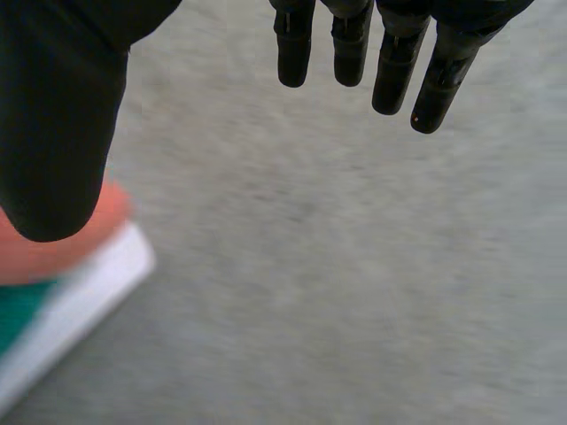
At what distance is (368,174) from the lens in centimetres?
60.9

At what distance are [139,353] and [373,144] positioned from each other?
568mm

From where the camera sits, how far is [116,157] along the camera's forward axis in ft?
1.940

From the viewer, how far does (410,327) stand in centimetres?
65.1

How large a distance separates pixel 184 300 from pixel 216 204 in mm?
186

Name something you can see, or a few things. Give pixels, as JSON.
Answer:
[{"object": "orange cloth", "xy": [31, 258]}]

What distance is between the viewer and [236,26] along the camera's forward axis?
0.567m

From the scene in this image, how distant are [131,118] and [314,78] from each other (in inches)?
12.32

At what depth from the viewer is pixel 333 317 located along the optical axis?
0.643 meters

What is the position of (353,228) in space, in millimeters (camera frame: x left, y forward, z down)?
(-129, 621, 34)

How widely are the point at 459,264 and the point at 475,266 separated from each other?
0.101 feet

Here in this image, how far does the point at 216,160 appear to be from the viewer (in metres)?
0.597

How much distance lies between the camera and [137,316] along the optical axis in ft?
2.073

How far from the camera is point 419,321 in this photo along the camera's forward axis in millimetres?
650

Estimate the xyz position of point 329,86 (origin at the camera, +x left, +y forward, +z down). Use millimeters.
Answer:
(-82, 586, -207)
